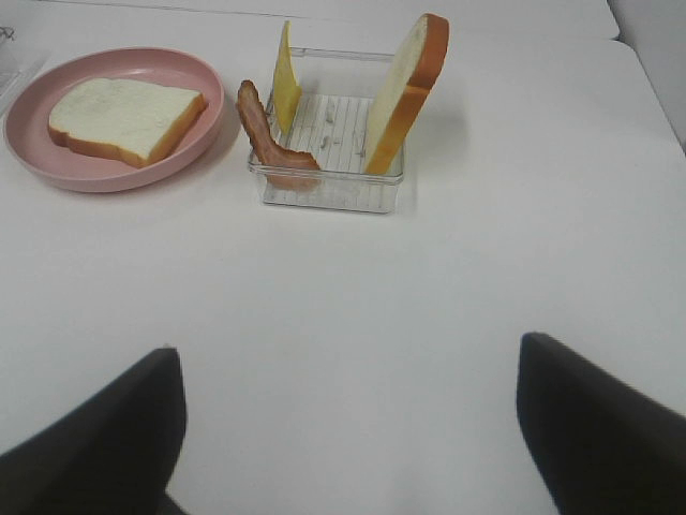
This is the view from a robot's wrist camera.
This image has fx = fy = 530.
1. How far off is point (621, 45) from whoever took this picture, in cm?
64.2 cm.
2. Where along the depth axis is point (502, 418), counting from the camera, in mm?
353 mm.
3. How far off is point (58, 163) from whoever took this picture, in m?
0.494 m.
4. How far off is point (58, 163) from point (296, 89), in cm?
23.8 cm.
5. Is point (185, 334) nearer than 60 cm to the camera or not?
Yes.
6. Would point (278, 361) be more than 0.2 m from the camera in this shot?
Yes.
